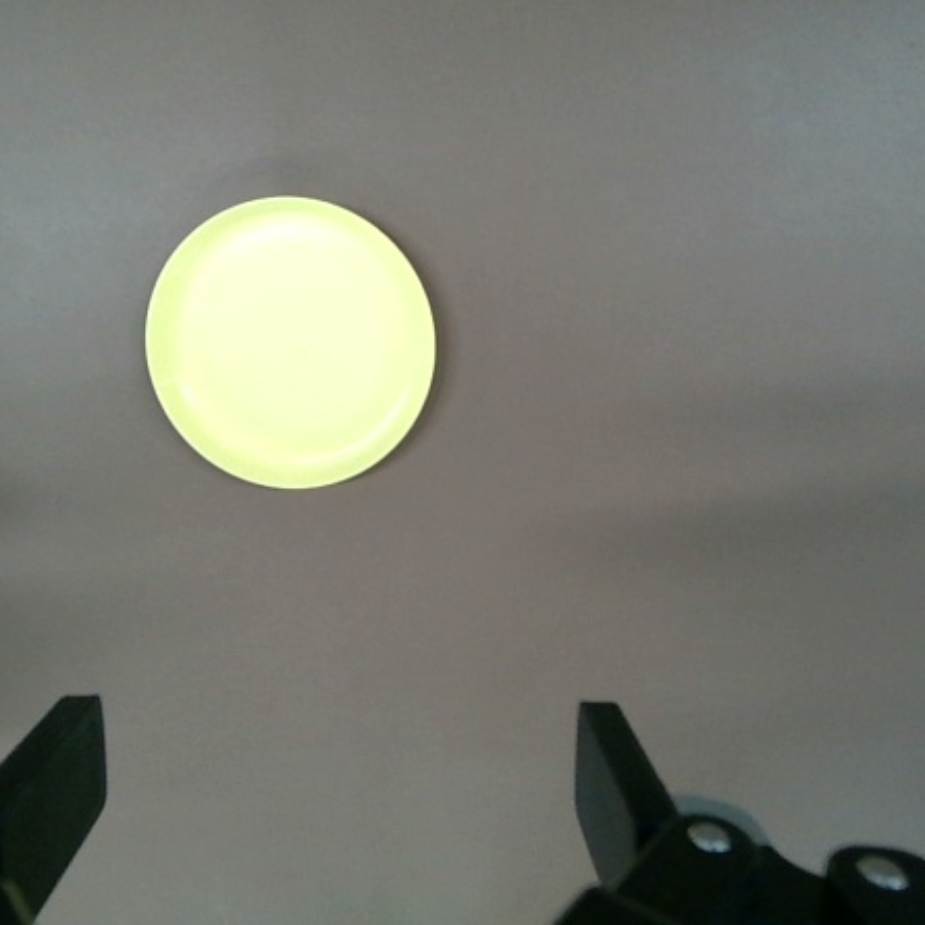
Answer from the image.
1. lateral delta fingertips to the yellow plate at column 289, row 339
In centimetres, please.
left by 5.9 centimetres
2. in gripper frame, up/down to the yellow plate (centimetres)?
up by 7.6 centimetres
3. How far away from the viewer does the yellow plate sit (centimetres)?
52.5 centimetres
